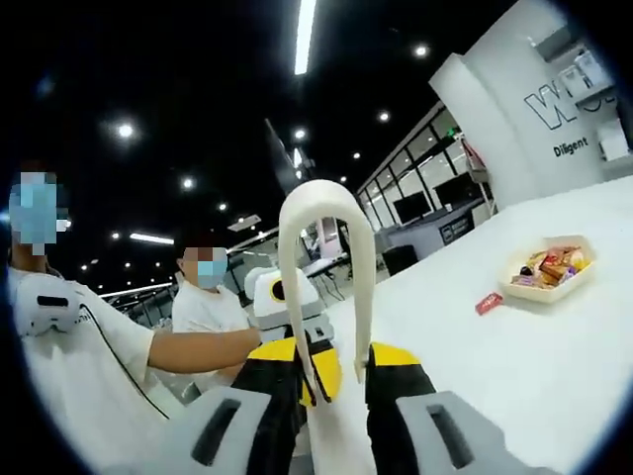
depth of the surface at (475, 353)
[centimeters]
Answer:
18.7
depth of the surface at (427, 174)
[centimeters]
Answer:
379.7
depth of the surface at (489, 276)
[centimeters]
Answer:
34.7
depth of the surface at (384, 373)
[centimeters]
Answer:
7.3
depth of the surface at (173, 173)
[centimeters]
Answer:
228.5
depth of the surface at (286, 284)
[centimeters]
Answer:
6.6
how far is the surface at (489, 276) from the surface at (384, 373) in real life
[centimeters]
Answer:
42.0
